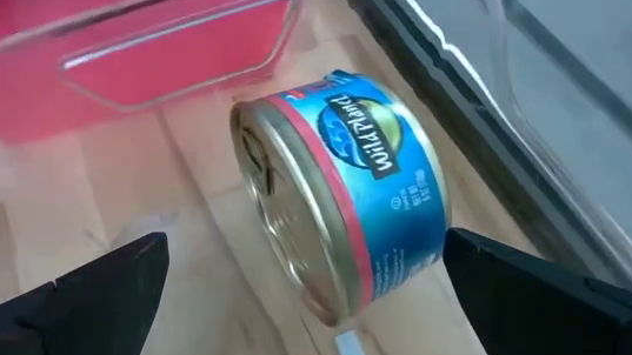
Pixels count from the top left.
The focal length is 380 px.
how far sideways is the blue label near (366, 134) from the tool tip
right by 0.5 inches
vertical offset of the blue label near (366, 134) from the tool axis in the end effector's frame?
up by 1.3 inches
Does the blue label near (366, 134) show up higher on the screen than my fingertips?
yes
